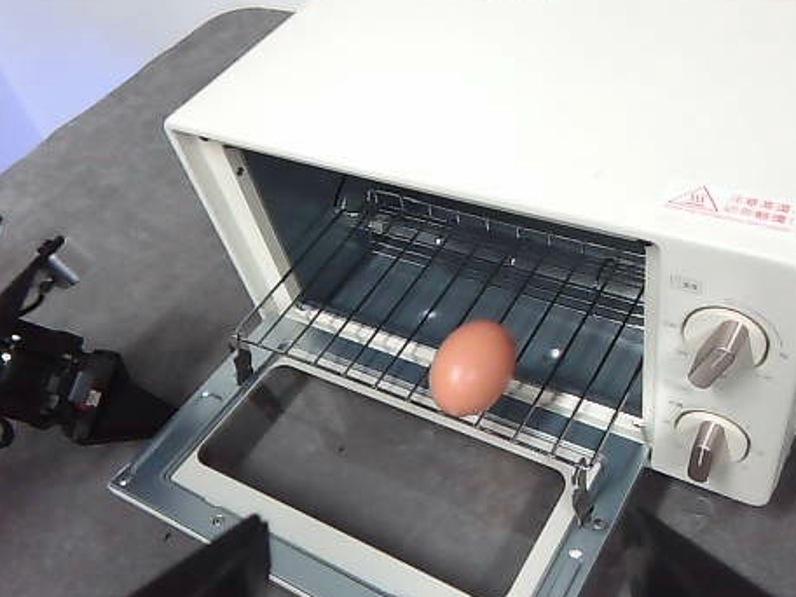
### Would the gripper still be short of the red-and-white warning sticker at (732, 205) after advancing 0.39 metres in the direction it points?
no

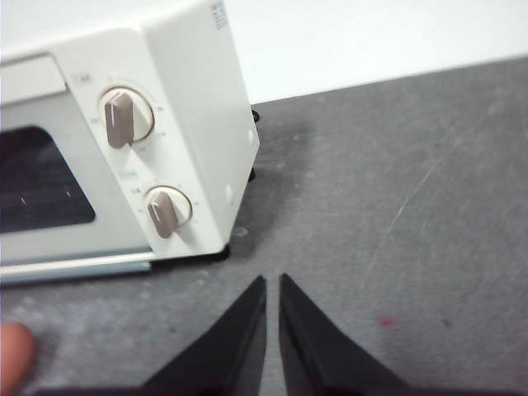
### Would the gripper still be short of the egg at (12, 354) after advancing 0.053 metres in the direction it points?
yes

